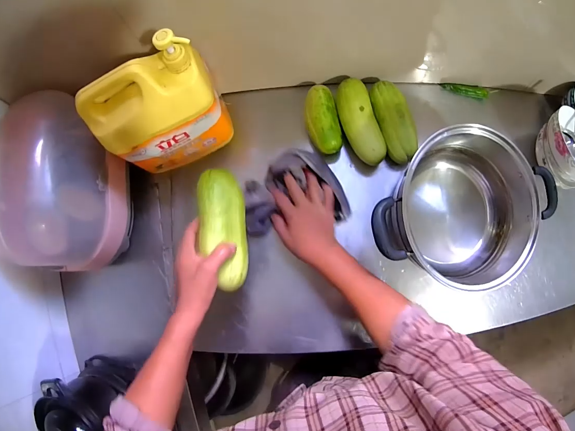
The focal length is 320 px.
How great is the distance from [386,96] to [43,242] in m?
0.707

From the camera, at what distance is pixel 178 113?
43.2 centimetres

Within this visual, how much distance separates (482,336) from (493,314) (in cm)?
102.3

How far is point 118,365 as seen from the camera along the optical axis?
60.3 cm

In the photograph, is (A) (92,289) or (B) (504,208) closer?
(B) (504,208)

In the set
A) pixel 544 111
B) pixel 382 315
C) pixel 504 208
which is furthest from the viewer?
pixel 544 111

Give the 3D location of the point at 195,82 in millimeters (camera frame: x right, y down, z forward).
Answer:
(-129, -188, 410)

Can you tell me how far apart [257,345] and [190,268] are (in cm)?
29.8

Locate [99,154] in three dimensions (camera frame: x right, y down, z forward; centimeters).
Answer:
(-34.6, -11.1, 50.8)

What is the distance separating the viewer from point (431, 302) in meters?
0.571

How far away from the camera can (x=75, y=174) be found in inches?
19.63

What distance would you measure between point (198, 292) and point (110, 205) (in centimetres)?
26.2

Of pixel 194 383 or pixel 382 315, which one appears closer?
pixel 382 315

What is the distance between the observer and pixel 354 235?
584mm

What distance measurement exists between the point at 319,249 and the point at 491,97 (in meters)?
0.531

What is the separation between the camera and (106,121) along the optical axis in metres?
0.400

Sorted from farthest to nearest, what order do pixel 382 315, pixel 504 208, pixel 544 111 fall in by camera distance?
pixel 544 111 → pixel 504 208 → pixel 382 315

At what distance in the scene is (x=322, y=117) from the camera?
549mm

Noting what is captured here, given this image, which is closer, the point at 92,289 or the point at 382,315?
the point at 382,315

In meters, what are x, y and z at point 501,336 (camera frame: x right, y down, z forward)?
(1.132, 0.644, 1.315)

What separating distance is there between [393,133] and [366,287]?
28.1cm

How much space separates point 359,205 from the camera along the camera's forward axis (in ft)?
1.926

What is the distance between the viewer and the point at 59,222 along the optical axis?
1.655ft
